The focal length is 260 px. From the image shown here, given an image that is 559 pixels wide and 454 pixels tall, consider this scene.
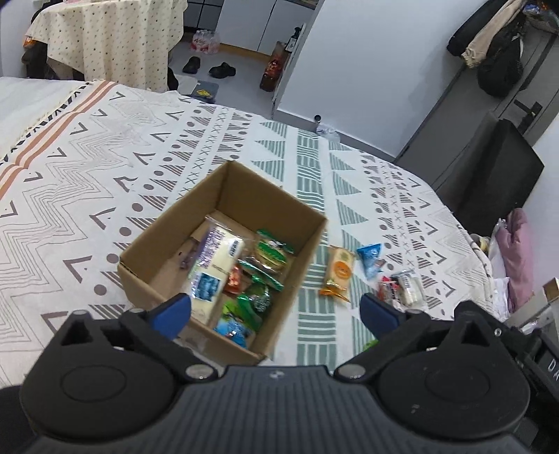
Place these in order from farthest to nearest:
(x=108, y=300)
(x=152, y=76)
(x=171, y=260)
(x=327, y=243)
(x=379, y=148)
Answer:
(x=379, y=148)
(x=152, y=76)
(x=327, y=243)
(x=171, y=260)
(x=108, y=300)

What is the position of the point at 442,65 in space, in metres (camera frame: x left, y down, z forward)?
(-1.013, -1.014, 1.086)

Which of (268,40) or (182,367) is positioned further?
(268,40)

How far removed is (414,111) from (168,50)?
146.1 cm

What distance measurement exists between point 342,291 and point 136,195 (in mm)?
345

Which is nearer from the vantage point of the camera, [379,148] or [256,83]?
[379,148]

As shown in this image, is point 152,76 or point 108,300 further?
point 152,76

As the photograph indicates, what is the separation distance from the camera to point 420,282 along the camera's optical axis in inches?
17.95

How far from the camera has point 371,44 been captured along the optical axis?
1.097 meters

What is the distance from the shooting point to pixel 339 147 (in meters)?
0.652

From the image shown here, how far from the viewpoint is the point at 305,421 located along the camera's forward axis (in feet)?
0.142

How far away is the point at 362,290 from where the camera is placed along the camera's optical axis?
1.310 ft

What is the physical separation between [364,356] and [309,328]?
0.920 feet

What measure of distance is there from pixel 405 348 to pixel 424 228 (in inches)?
23.22

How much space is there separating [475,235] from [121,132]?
961 mm

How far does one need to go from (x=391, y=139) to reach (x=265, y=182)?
1.597 meters

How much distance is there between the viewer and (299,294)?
36.2 centimetres

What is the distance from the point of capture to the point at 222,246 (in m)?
0.292

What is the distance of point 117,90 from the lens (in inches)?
20.48

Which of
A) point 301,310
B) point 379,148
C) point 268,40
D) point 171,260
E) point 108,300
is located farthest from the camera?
point 268,40

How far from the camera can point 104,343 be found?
0.208 feet

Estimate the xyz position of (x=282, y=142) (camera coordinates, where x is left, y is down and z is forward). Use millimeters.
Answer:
(-16, -213, 589)

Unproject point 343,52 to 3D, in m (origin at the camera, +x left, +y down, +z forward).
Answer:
(-0.382, -1.013, 1.167)
